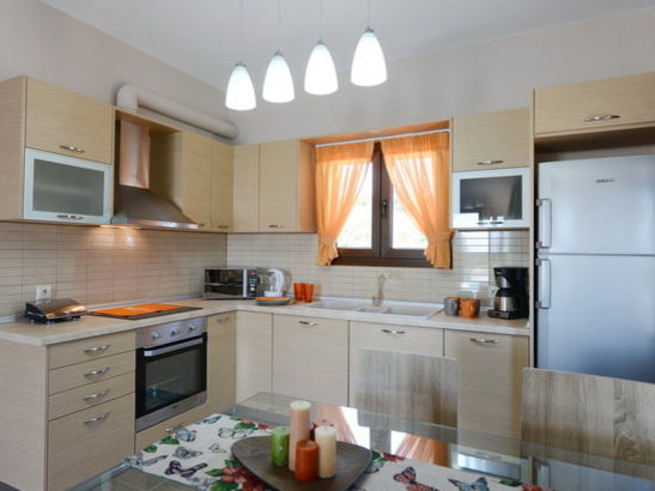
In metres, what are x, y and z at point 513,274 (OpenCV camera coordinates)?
(1.14, 0.18, 2.70)

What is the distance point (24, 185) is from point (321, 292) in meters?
2.21

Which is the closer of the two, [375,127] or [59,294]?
[59,294]

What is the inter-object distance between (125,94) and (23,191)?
1.12m

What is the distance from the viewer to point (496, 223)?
2681 mm

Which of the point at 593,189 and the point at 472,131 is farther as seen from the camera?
the point at 472,131

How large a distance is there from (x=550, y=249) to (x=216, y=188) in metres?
2.40

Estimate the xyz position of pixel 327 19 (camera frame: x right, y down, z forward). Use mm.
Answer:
(-2, -1443, 2752)

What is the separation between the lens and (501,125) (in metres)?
2.67

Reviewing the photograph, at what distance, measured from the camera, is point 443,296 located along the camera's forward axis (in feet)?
10.4

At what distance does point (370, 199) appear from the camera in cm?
352

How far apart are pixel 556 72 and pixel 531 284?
1503mm

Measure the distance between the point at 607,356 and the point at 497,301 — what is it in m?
0.68

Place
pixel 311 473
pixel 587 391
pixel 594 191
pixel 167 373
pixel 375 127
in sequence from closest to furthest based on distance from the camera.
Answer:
1. pixel 311 473
2. pixel 587 391
3. pixel 594 191
4. pixel 167 373
5. pixel 375 127

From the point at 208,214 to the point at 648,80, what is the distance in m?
2.81

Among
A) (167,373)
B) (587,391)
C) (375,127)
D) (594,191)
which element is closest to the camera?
(587,391)

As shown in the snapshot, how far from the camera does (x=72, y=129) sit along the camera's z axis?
2.32 m

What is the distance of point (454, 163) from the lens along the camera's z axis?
2790 mm

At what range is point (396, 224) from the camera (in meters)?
3.44

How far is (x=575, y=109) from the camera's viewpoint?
88.6 inches

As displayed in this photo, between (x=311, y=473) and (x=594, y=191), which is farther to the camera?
(x=594, y=191)

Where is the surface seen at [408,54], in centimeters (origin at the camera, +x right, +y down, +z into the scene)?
(61, -144, 326)

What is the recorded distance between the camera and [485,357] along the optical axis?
248 cm
